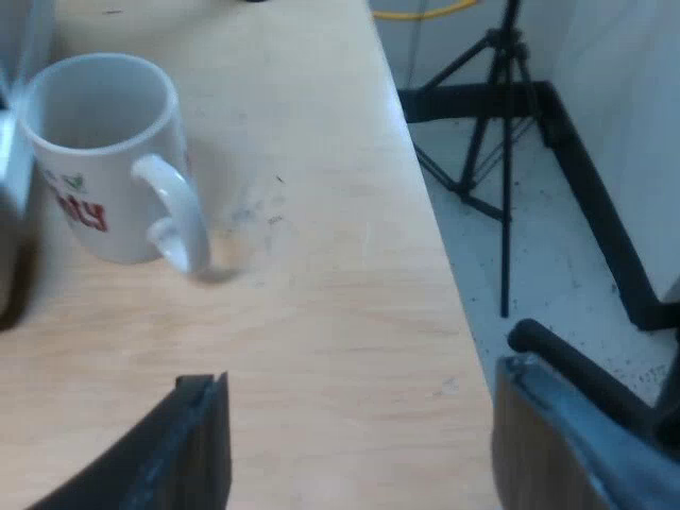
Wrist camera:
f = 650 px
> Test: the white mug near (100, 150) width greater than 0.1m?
Nope.
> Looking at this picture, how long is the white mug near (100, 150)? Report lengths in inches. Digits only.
4.8
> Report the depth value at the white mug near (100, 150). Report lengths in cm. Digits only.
33.3
